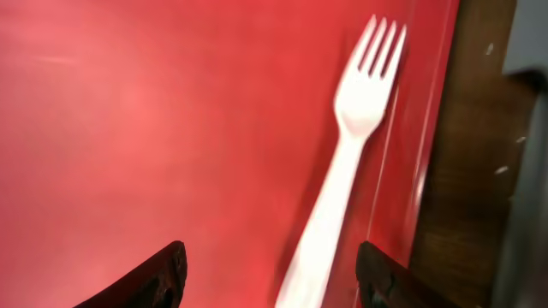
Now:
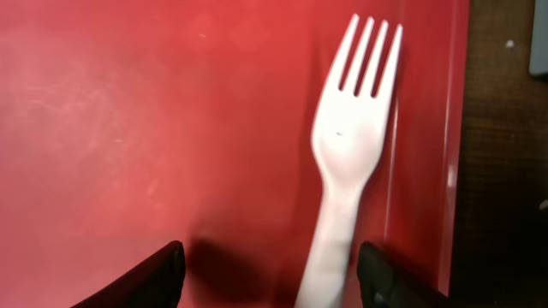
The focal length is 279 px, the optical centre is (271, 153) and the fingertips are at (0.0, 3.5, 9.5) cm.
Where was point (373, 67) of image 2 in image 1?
[383, 55]
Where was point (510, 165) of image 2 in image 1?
[478, 139]
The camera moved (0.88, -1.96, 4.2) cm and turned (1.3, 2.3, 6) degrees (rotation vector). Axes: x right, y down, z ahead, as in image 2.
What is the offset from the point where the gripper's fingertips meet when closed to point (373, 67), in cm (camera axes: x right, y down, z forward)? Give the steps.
In image 1: (383, 55)
Lens distortion: small, but there's too little parallax to triangulate reliably
Estimated depth: about 9.9 cm
Right of the camera = (x - centre x) * depth / focal length = (373 - 271) * 9.9 / 279 = 3.6 cm
Down from the camera = (y - centre y) * depth / focal length = (67 - 153) * 9.9 / 279 = -3.1 cm
From the fingertips = (right, down, depth) - fingertips = (3.6, -3.1, 9.9) - (0.0, 3.5, 9.5) = (3.6, -6.6, 0.4) cm
Between the fingers? no
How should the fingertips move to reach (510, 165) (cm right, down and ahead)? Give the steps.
In image 1: (478, 139)
Lens distortion: small
With the camera's turn undone = (478, 139) rotated by (-1.3, -2.3, -6) degrees = (459, 125)
Shift in x = 459 - 510 = -51 px
Pixels from centre = 459 - 271 = 188 px
Depth = (focal length * move right - pixels from centre * move ahead) / shift = (279 * 0.88 - 188 * 4.2) / (-51) = (245.52 - 789.6) / (-51) = -544.08 / (-51) = 10.7 cm
Right of the camera = (x - centre x) * depth / focal length = (510 - 271) * 10.7 / 279 = 9.2 cm
Down from the camera = (y - centre y) * depth / focal length = (165 - 153) * 10.7 / 279 = 0.5 cm
From the fingertips = (right, down, depth) - fingertips = (9.2, 0.5, 10.7) - (0.0, 3.5, 9.5) = (9.2, -3.0, 1.2) cm
Between the fingers? no
